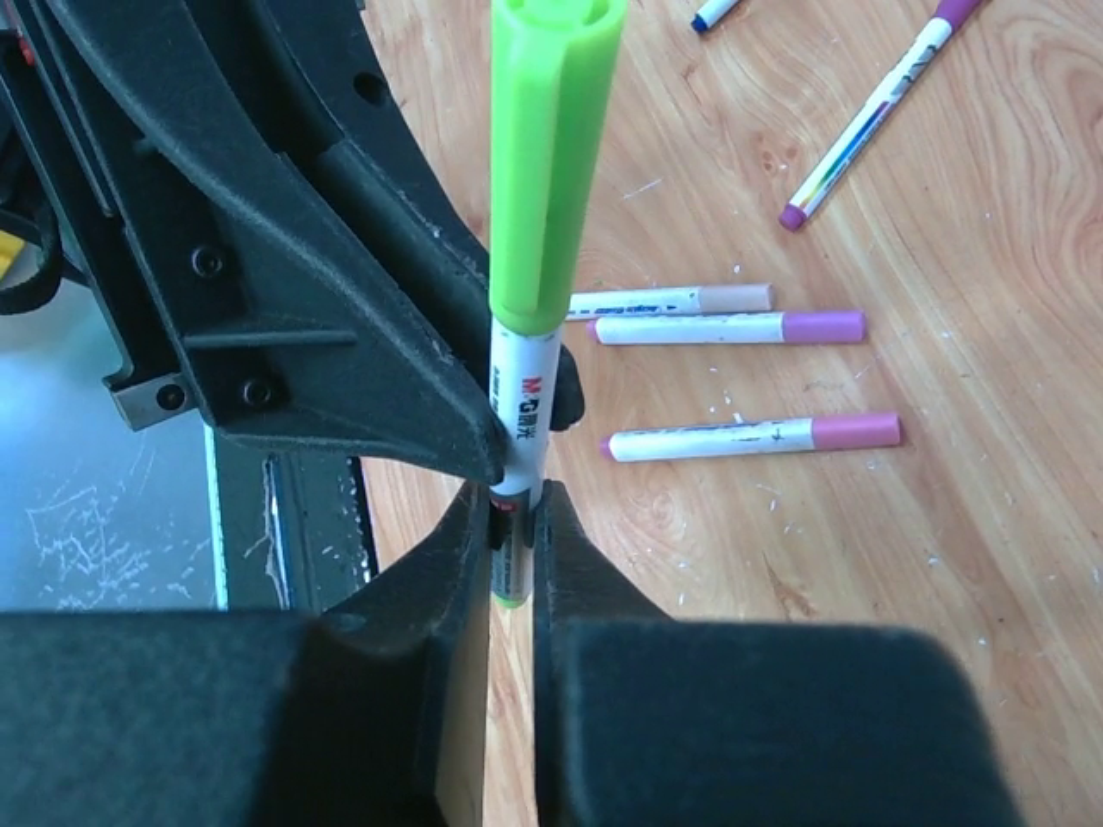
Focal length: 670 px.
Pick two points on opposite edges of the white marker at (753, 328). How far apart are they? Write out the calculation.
Real size ≈ 11.9 cm
Edge pixels: (592, 333), (864, 326)
Size in the image = √((864 - 592)² + (333 - 326)²) = 272 px
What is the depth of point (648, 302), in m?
0.31
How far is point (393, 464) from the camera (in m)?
0.38
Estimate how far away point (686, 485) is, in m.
0.29
